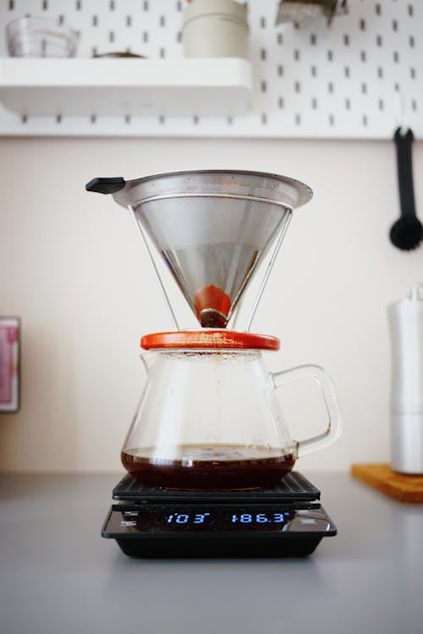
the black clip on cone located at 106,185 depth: 58.0 centimeters
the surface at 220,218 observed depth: 58.8 centimeters
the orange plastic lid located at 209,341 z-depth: 55.7 centimeters
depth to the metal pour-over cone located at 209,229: 59.0 centimeters
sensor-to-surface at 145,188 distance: 59.3 centimeters
